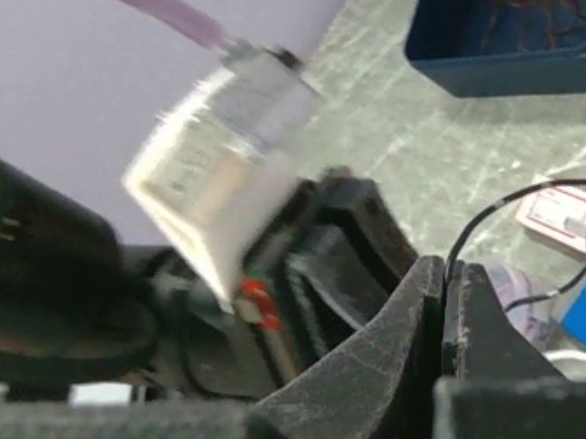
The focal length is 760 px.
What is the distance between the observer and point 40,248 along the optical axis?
265 millimetres

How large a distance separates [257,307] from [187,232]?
0.112 feet

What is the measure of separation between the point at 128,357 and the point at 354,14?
534 millimetres

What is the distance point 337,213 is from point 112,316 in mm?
87

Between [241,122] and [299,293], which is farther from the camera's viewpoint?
[299,293]

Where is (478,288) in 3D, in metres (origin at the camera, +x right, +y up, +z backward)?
(0.030, -0.011, -0.119)

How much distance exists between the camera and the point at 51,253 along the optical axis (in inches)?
10.56

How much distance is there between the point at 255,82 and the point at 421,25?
1.281ft

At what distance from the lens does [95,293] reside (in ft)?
0.922

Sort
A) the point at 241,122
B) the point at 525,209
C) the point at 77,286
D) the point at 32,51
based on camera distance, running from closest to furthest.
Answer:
1. the point at 241,122
2. the point at 77,286
3. the point at 525,209
4. the point at 32,51

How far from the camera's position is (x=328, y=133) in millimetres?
716

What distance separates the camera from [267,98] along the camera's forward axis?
0.227 metres

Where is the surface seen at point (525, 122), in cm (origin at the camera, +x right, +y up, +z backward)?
(17.1, 7.2, -53.9)

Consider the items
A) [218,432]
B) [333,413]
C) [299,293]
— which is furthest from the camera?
[299,293]

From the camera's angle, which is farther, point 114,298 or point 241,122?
point 114,298

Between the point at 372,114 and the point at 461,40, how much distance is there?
0.360 feet

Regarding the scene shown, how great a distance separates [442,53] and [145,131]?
306 mm

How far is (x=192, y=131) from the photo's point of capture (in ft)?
0.722

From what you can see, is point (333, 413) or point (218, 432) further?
point (333, 413)

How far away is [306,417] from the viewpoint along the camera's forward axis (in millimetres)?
75

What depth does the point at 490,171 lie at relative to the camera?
1.808ft

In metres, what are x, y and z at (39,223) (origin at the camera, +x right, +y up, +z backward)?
(-0.077, -0.001, -0.264)

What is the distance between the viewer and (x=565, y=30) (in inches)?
20.95
